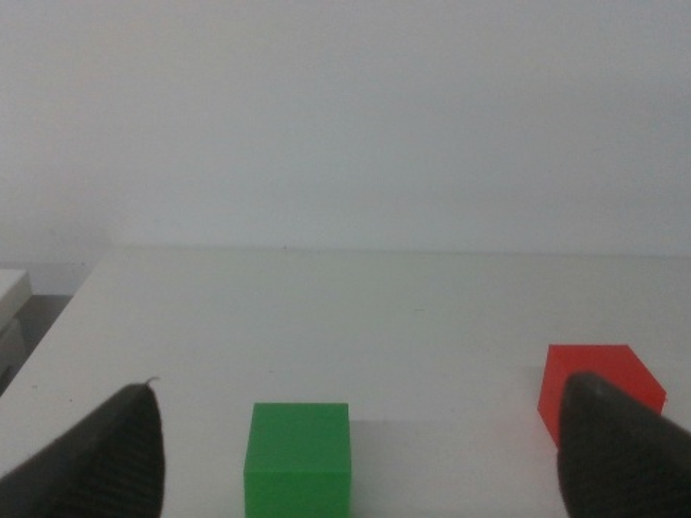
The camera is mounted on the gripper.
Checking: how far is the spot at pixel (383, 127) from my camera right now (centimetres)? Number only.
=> 60.5
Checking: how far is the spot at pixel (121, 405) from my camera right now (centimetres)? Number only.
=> 10.4
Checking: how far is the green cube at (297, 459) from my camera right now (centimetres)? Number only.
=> 30.6
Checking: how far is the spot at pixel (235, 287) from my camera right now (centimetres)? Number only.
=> 57.8
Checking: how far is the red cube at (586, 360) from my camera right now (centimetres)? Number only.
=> 39.0
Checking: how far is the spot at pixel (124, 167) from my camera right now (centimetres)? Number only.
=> 61.9
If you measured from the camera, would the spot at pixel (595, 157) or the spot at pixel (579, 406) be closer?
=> spot at pixel (579, 406)
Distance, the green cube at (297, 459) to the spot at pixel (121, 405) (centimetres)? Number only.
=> 21.4
